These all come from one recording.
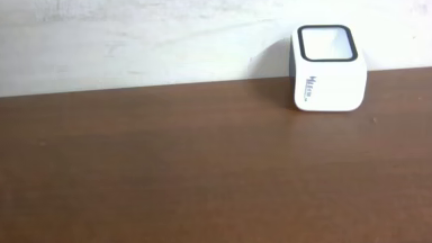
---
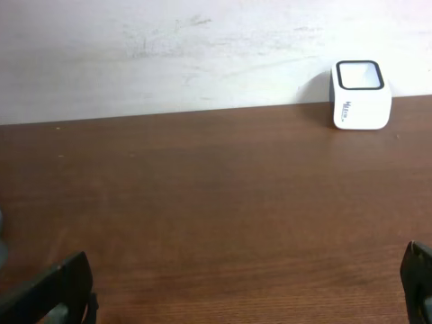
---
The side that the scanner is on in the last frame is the right.
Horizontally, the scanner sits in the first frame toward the right.
